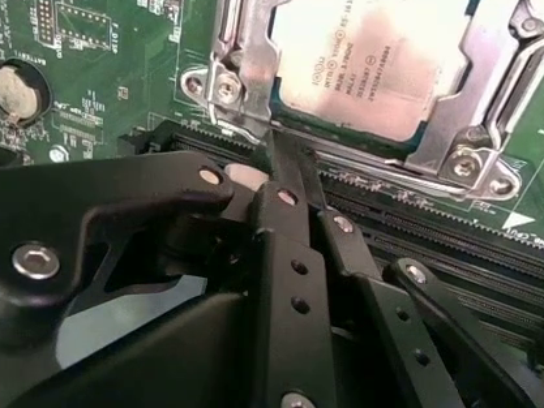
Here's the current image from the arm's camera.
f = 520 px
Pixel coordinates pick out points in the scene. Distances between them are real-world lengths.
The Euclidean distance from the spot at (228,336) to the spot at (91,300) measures 3.1 cm.
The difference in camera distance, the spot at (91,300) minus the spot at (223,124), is -6.3 cm.
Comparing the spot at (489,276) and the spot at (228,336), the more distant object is the spot at (489,276).
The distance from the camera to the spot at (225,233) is 11.9 cm.
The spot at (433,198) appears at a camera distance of 15.7 cm.
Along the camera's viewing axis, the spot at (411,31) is 12.5 cm out.
